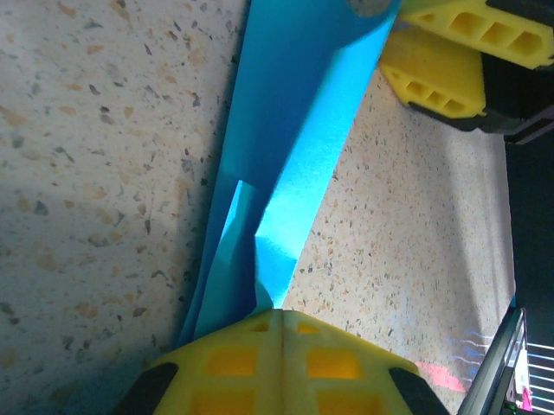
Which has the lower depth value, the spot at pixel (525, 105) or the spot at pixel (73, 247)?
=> spot at pixel (73, 247)
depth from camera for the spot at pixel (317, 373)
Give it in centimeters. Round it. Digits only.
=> 7
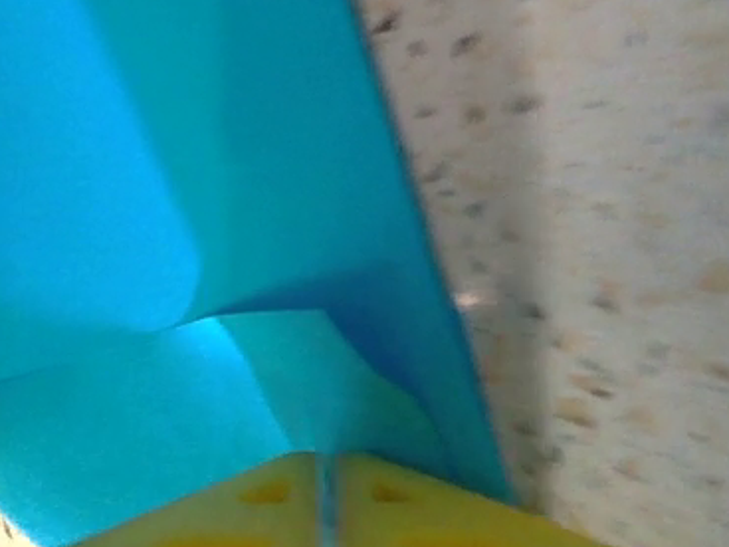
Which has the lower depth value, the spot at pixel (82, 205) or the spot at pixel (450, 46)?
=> spot at pixel (450, 46)
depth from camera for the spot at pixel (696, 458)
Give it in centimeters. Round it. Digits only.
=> 7
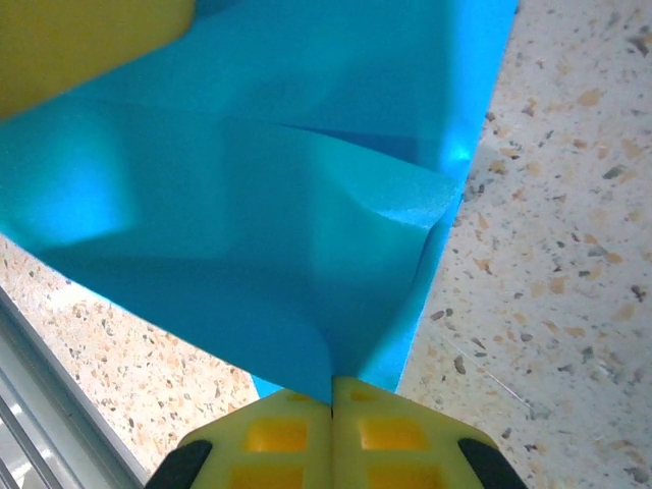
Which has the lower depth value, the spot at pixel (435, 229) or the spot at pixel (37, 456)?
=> spot at pixel (435, 229)
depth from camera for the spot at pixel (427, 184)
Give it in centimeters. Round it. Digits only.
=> 9
